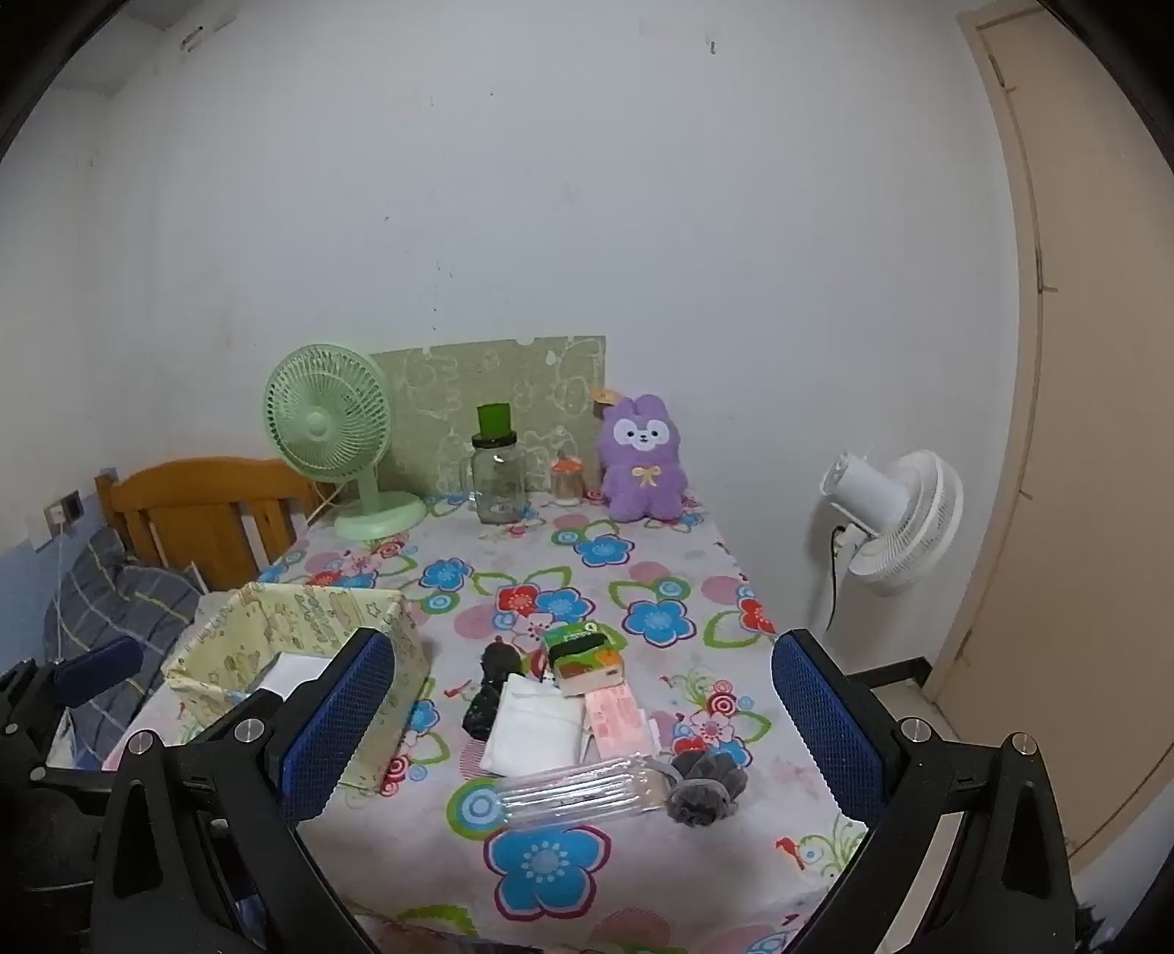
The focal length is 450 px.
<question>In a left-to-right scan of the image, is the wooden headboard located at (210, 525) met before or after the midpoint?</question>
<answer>before</answer>
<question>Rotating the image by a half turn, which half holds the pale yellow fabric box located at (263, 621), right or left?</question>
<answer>right</answer>
